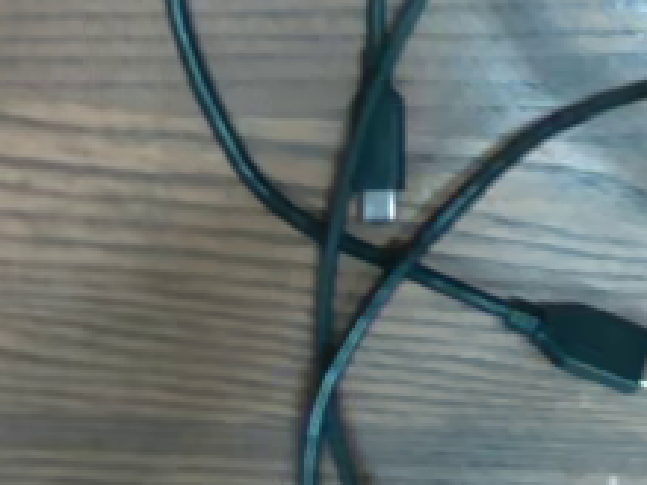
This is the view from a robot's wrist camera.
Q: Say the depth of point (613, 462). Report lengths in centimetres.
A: 23.5 cm
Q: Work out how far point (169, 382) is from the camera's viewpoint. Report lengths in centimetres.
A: 24.6 cm
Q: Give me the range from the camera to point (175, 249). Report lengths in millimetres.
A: 242 mm
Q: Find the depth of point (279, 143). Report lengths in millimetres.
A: 237 mm
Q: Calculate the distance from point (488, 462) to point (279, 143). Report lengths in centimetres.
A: 9.4 cm
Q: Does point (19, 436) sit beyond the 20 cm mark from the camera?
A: yes
